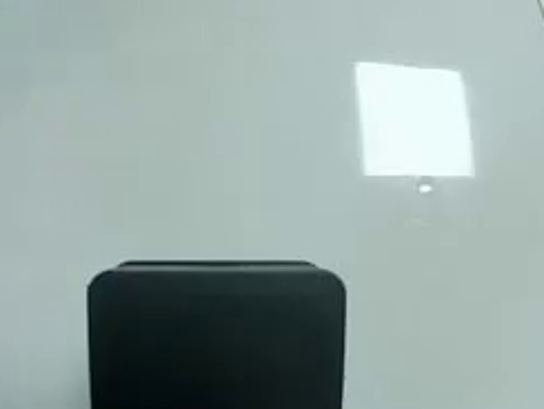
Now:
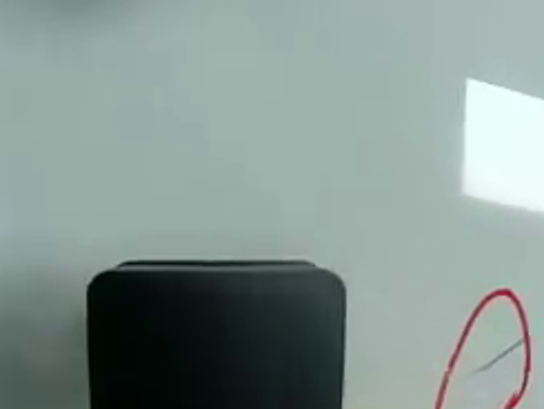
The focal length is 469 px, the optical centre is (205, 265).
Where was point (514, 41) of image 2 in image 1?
out of view
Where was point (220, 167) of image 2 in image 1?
out of view
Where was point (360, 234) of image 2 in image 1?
out of view
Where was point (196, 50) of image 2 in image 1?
out of view
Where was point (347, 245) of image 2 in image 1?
out of view
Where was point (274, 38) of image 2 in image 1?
out of view
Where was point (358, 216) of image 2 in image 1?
out of view
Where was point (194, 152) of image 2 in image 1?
out of view
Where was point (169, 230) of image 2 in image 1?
out of view
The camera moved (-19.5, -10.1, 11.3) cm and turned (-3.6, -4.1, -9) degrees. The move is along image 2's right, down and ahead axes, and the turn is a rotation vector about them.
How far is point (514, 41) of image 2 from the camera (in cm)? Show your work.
Match in image 1: out of view, so can't triangulate
Depth by eye ≈ 10.6 cm
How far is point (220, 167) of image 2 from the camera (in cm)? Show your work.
Match in image 1: out of view, so can't triangulate
Depth by eye ≈ 12.1 cm
